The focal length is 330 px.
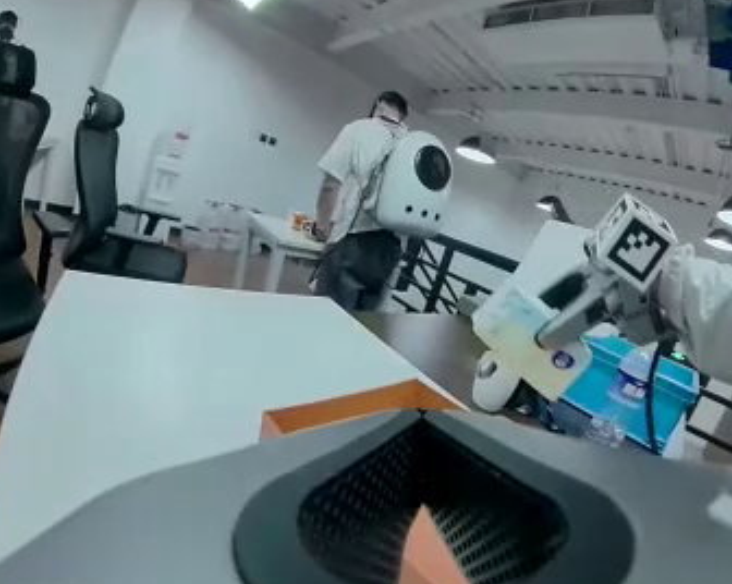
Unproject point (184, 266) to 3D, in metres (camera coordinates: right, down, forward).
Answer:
(-0.883, -0.109, 1.512)

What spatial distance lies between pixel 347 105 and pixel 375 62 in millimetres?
670

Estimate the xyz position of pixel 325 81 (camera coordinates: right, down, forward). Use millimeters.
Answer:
(-487, -2277, 3175)

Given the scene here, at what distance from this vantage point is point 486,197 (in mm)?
4294

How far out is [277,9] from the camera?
258.9 centimetres

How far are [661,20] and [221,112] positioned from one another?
3.583 meters

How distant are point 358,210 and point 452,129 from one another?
381.9cm

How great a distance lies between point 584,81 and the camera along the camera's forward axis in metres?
2.371

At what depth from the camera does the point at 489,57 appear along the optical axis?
265.3cm

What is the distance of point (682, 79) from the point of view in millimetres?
1615

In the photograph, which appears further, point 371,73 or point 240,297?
point 371,73

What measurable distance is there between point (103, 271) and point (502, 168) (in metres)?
4.568

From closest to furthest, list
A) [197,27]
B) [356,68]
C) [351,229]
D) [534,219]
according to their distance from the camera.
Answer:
[351,229] < [197,27] < [356,68] < [534,219]

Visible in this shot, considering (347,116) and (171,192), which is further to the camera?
(347,116)

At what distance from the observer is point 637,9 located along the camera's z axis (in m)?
1.129

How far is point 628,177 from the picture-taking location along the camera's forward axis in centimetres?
311.6

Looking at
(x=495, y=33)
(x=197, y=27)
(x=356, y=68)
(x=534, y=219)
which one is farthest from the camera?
(x=534, y=219)

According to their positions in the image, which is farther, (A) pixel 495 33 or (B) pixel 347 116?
(B) pixel 347 116

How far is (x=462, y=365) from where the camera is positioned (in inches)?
27.66

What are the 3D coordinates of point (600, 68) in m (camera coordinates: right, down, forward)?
(1.913, -1.842, 1.948)

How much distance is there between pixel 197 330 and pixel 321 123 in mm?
3427

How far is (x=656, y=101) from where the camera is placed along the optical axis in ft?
6.541

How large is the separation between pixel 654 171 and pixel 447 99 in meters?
2.747
